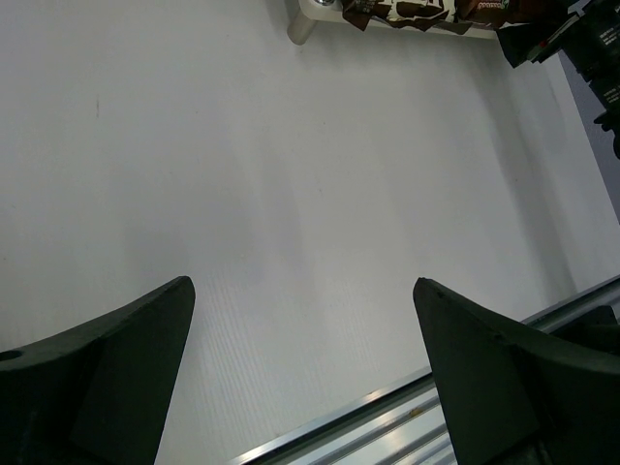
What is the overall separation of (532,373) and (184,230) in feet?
1.00

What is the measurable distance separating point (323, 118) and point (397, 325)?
243 mm

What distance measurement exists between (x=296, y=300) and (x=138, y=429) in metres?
0.27

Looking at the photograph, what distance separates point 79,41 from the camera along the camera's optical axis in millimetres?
327

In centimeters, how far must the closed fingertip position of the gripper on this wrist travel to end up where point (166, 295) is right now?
5.3

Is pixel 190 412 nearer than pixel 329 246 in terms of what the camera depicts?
Yes

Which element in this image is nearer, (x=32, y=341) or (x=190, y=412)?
(x=32, y=341)

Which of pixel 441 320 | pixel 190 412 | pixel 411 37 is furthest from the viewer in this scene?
pixel 411 37

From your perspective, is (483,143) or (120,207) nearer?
(120,207)

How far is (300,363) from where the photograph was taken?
1.156 ft

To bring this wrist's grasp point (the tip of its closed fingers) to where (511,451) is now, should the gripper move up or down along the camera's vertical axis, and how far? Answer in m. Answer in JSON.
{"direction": "down", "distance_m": 0.027}

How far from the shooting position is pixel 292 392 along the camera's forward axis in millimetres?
343

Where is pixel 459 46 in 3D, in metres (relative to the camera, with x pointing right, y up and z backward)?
(0.223, 0.286, -0.562)

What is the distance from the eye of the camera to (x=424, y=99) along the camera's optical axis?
1.651 feet

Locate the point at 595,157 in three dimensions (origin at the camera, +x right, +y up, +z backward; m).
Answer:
(0.506, 0.140, -0.666)

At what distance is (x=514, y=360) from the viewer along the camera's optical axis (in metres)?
0.08

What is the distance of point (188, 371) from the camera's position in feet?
1.01

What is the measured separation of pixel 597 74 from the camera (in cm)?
43.3

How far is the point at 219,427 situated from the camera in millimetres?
311

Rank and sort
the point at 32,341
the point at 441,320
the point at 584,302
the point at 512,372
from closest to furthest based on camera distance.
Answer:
1. the point at 512,372
2. the point at 441,320
3. the point at 32,341
4. the point at 584,302

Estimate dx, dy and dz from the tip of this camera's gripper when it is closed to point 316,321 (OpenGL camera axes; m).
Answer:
(0.007, -0.064, -0.219)

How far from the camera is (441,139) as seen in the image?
0.50 meters

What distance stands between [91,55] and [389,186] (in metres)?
0.32

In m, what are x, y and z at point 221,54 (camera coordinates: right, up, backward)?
(-0.092, 0.186, -0.385)

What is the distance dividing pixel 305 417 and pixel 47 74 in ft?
1.21

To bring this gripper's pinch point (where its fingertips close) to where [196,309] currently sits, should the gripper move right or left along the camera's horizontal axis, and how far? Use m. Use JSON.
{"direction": "left", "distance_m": 0.097}

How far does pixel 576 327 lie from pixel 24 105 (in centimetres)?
68.2
